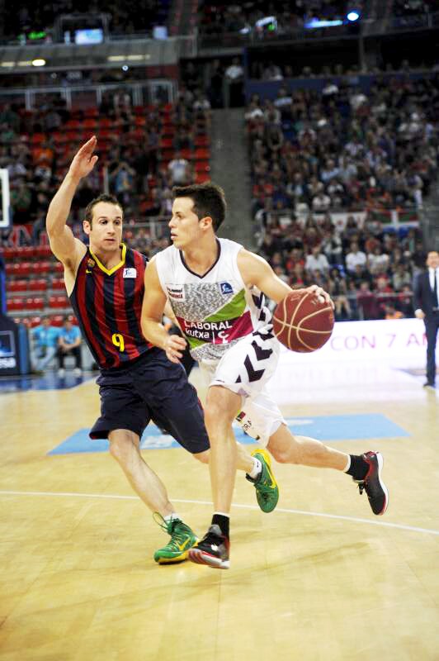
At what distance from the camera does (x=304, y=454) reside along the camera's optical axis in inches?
191

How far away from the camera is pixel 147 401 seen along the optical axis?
477cm

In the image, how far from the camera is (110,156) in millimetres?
23219

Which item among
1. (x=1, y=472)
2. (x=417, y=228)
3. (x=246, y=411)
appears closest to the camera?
(x=246, y=411)

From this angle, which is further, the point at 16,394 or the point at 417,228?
the point at 417,228

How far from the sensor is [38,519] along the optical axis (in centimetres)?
562

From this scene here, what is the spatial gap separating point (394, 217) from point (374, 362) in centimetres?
389

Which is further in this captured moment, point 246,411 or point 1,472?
point 1,472

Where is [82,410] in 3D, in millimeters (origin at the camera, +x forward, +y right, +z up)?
(11484, -1824, -1064)

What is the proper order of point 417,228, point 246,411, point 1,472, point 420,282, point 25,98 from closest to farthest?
point 246,411 < point 1,472 < point 420,282 < point 417,228 < point 25,98

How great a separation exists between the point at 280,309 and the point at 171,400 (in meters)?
0.83

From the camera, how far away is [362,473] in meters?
5.09

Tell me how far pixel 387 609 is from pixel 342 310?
44.1 ft

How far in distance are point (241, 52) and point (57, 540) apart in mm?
23217

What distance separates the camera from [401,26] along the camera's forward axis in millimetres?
25906

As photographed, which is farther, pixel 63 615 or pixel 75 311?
pixel 75 311

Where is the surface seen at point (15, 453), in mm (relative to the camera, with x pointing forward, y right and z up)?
(8469, -2012, -1207)

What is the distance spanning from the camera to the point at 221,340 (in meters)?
4.60

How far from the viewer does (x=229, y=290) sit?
4523mm

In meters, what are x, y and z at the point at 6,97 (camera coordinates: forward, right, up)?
(24.89, -6.18, 6.75)

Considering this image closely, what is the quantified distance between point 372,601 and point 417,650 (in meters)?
0.57

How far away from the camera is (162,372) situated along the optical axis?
4770mm

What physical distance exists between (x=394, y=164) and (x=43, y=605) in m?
20.4
